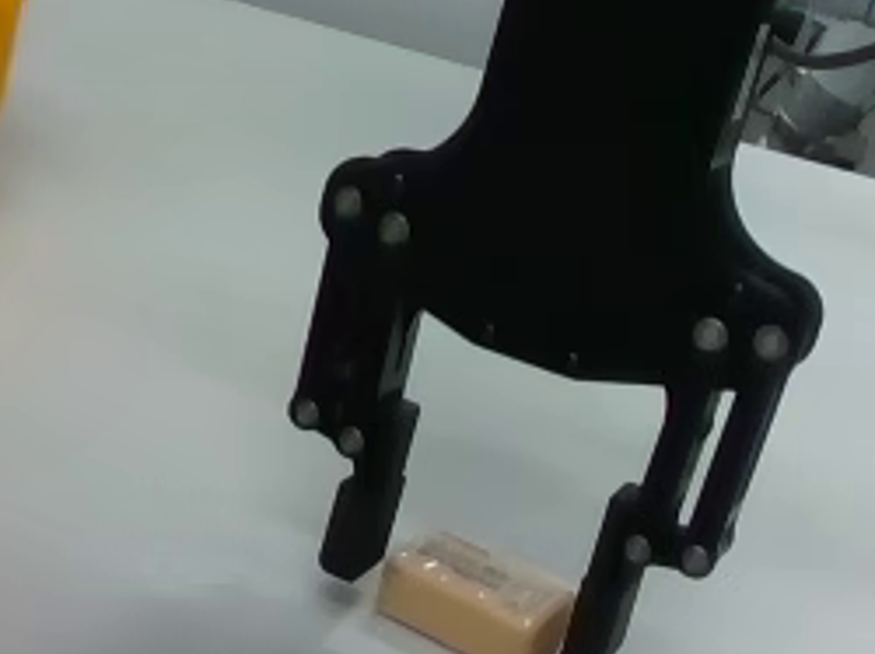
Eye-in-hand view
The camera sees the tan eraser at a depth of 16 inches.
